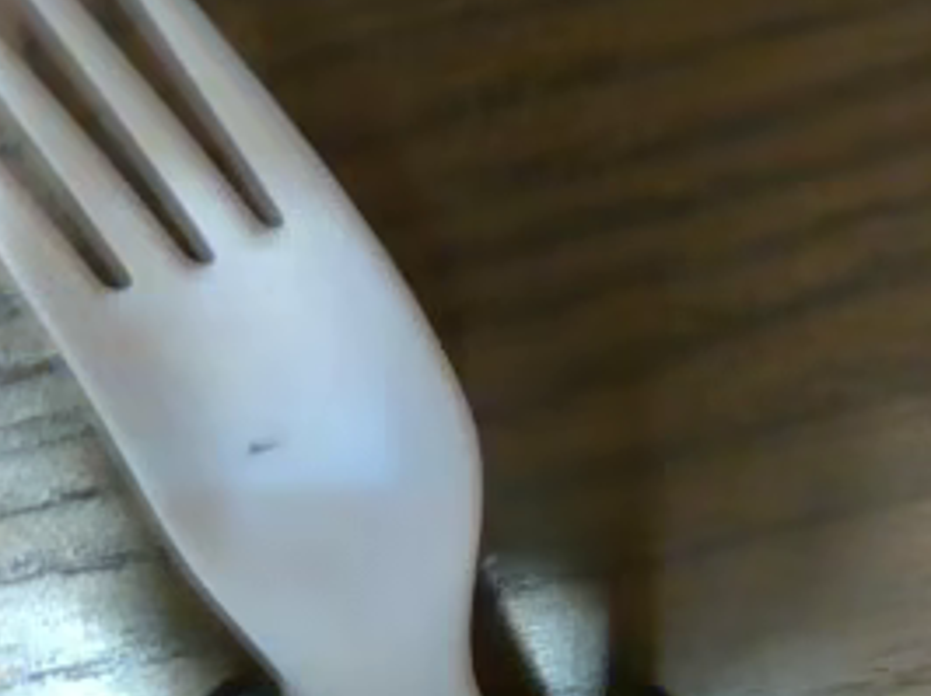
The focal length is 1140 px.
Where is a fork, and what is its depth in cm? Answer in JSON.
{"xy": [218, 295], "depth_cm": 8.0}
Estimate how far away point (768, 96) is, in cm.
7.7
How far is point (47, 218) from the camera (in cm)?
8.0
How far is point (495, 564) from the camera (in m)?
0.090
